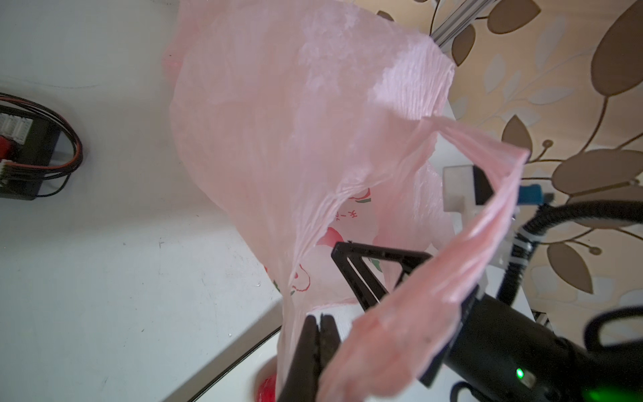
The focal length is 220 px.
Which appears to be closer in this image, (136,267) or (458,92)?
(136,267)

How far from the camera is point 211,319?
229 millimetres

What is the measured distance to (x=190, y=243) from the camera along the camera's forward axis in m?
0.237

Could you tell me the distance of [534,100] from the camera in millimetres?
505

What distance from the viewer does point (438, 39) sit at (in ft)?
2.012

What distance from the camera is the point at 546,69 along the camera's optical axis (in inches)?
18.92

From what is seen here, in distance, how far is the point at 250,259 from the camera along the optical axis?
26.1 cm

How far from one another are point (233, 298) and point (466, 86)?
0.725 m

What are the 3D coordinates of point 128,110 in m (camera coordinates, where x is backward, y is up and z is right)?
(-0.240, 0.090, -0.207)

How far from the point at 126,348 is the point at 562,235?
2.590 ft

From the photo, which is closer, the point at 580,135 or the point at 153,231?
the point at 153,231

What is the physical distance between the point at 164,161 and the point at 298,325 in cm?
21.3

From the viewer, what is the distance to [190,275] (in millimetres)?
230

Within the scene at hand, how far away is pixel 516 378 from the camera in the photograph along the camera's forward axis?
0.409 feet

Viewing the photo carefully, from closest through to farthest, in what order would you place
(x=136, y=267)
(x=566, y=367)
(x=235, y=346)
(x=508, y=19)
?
(x=566, y=367) < (x=136, y=267) < (x=235, y=346) < (x=508, y=19)

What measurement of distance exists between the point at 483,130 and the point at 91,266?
0.785 m

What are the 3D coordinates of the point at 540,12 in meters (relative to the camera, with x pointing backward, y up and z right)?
(-0.473, 0.371, 0.465)
